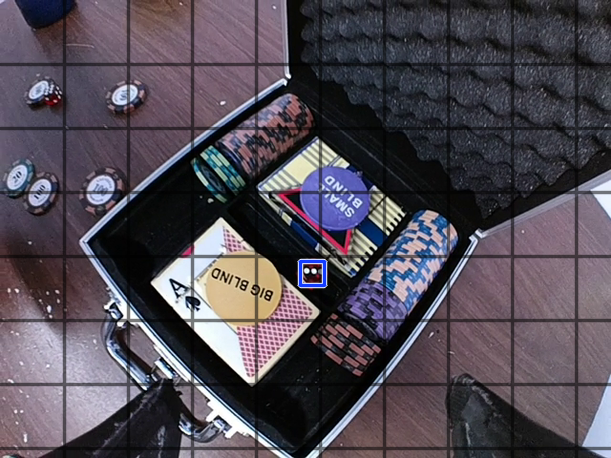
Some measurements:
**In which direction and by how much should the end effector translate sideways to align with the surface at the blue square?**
left 0.1 cm

